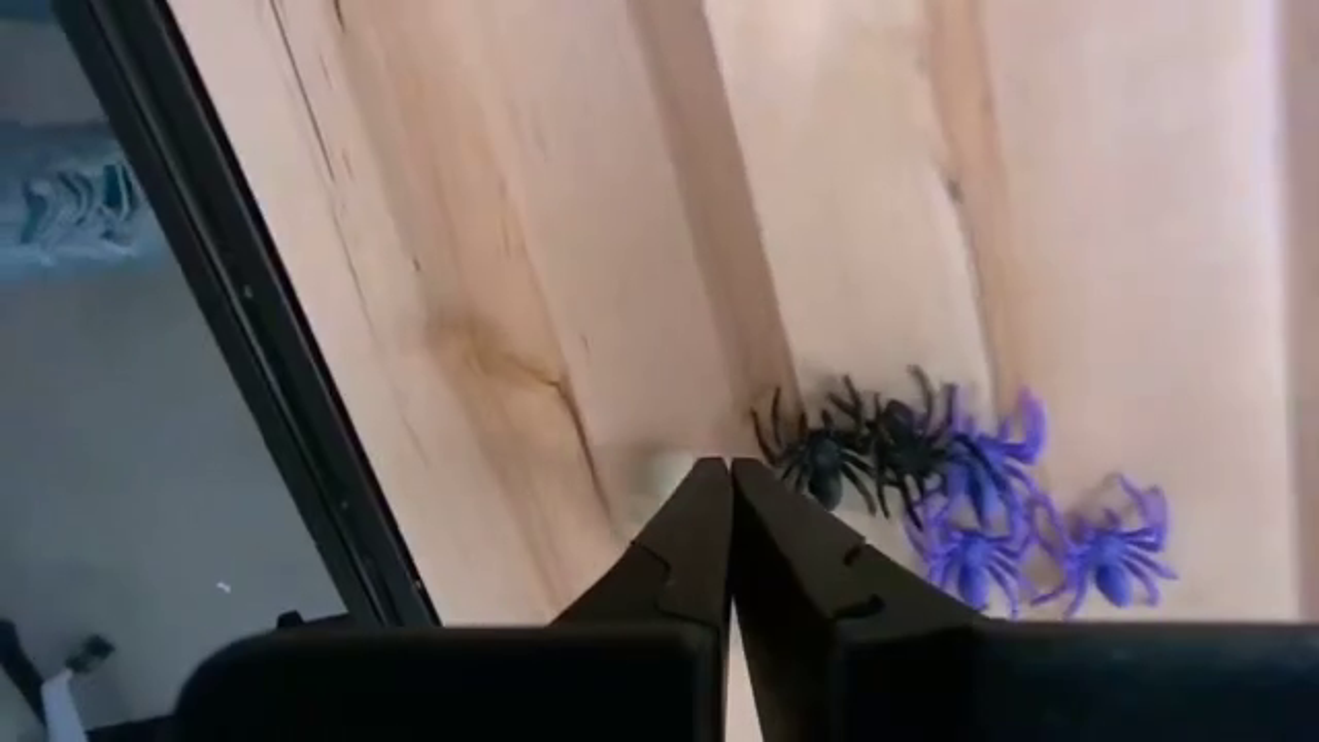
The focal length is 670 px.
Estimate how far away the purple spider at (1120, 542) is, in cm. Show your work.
Actual size ≈ 2.2 cm
Opposite edges: (1049, 553), (1165, 536)
Size in pixels = sqrt((1165 - 1049)^2 + (553 - 536)^2) = 117 px
Distance = focal length * actual size / size in pixels = 670 * 2.2 / 117 = 12.6 cm
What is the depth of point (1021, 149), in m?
0.11
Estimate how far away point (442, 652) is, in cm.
3.4
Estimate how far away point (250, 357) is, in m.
0.14
